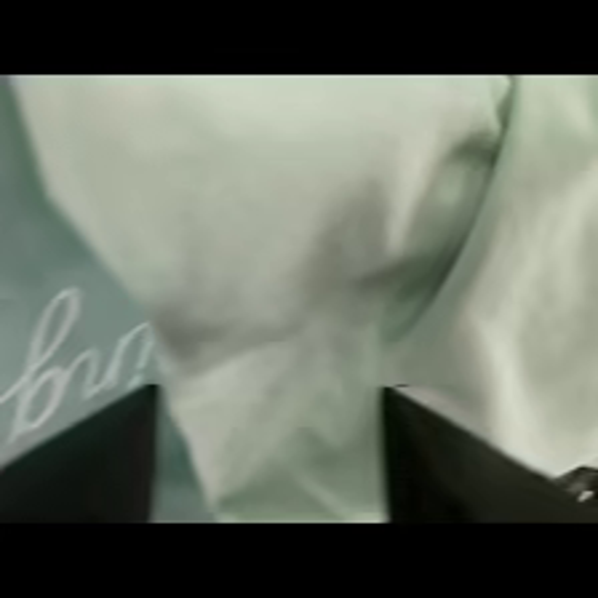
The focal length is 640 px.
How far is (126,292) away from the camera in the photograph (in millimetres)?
197

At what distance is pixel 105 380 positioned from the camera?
0.660 feet

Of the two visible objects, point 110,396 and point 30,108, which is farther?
point 110,396

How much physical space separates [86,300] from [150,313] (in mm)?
21

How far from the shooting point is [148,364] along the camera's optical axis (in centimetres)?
20.9

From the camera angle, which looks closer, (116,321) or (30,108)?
(30,108)

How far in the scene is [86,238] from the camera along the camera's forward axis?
18.4 centimetres

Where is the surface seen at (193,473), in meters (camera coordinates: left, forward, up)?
(0.031, 0.237, -0.061)

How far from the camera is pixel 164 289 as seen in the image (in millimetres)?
202

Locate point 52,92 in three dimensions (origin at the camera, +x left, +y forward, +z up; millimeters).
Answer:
(58, 163, 55)

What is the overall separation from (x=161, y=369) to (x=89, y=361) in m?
0.026

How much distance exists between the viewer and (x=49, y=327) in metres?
0.185

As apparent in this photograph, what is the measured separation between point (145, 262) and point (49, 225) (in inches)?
1.23

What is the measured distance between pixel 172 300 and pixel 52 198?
0.164ft

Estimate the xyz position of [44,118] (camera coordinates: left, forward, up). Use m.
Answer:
(0.060, 0.164, 0.049)

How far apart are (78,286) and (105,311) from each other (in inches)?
0.47

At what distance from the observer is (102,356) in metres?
0.199

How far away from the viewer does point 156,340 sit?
208mm

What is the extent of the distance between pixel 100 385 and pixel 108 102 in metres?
0.085

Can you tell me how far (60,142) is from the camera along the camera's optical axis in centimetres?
16.9
